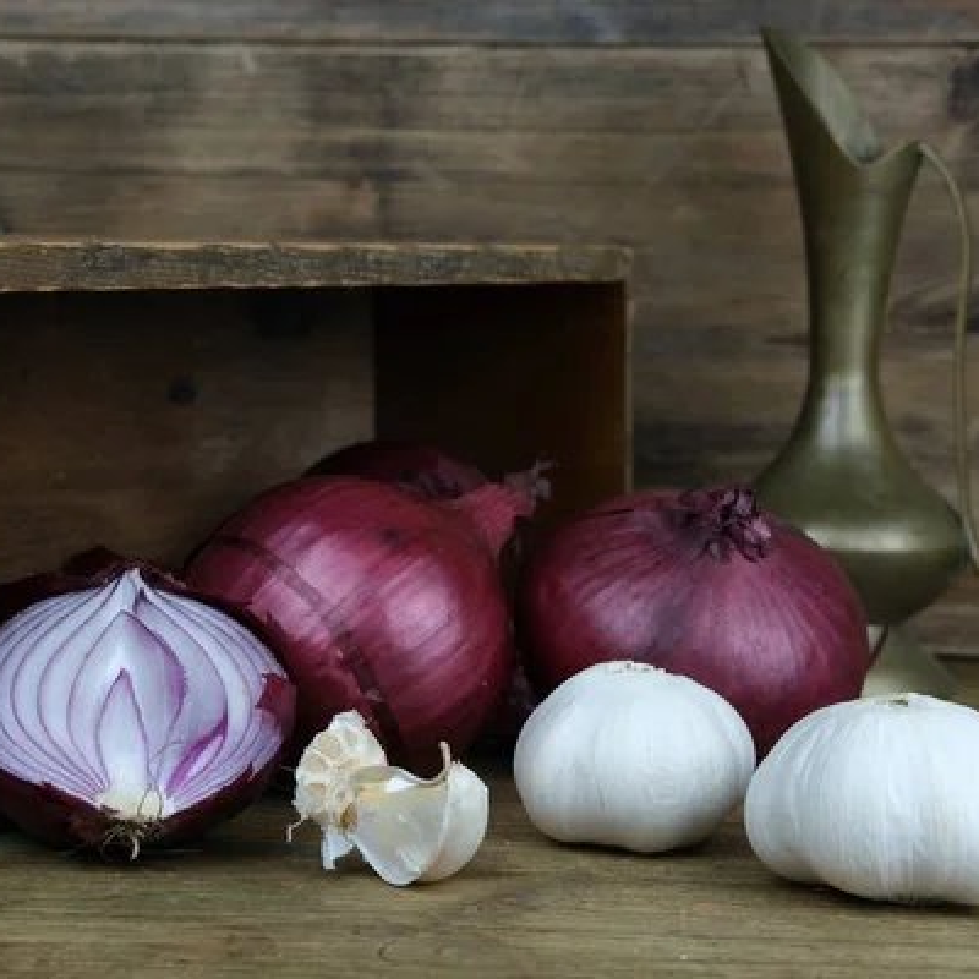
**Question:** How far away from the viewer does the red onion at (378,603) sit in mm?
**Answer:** Looks like 783 mm.

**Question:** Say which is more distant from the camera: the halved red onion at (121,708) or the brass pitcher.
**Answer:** The brass pitcher is more distant.

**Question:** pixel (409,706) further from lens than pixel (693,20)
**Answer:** No

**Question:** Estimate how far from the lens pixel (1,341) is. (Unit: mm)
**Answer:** 858 mm.

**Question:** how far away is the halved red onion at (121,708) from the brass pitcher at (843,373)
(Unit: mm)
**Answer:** Around 280 mm, point to point.

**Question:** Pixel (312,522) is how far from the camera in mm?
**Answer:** Looks like 798 mm.

